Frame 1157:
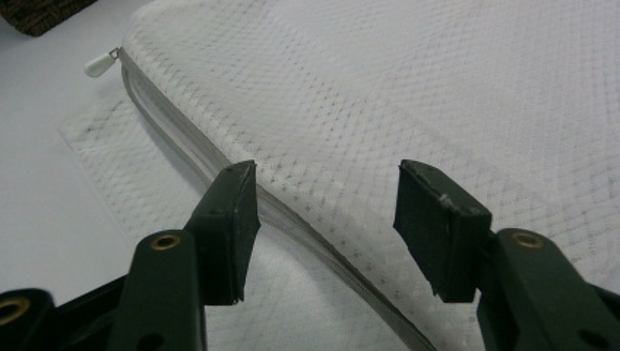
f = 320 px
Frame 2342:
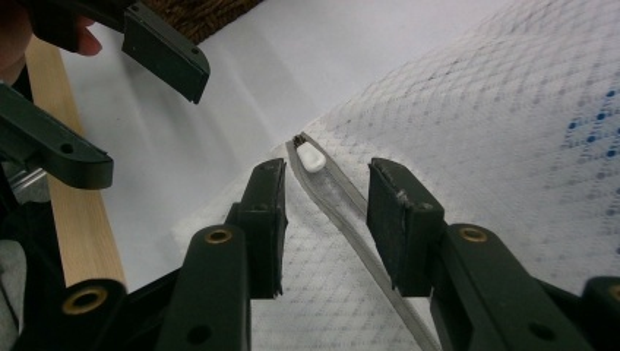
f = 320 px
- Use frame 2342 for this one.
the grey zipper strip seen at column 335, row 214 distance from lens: 6 in
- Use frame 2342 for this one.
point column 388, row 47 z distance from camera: 8 in
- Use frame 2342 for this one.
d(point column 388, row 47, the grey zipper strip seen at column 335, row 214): 4 in
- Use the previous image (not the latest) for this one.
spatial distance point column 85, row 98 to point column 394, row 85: 9 in
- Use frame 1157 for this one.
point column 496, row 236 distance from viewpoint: 3 in
